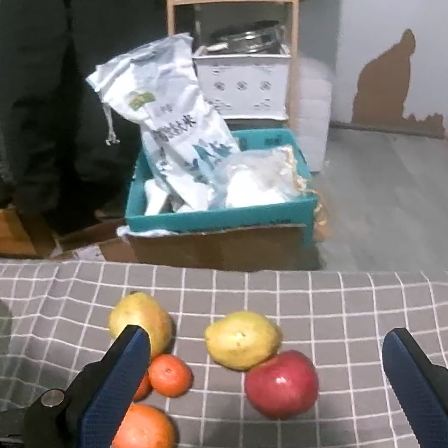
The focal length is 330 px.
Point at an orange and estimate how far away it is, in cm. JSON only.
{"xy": [144, 440], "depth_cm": 24.7}
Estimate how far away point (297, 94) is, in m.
1.05
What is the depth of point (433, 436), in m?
0.07
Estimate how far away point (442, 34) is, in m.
1.23
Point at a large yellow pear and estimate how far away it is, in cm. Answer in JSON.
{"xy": [239, 341], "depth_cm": 31.9}
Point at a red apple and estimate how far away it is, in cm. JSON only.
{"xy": [281, 387], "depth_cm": 28.0}
